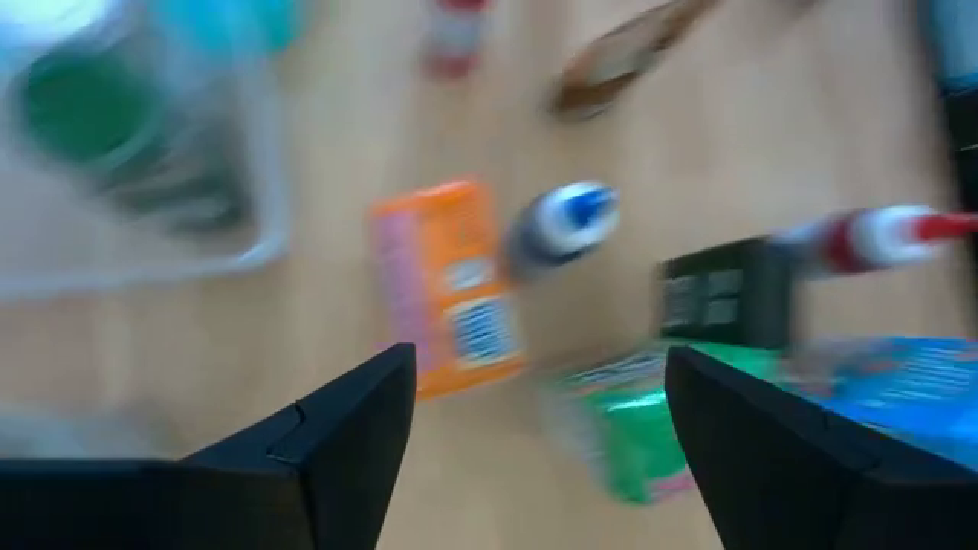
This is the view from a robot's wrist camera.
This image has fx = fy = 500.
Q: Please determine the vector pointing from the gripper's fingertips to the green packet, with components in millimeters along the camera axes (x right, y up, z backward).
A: (30, -27, -69)
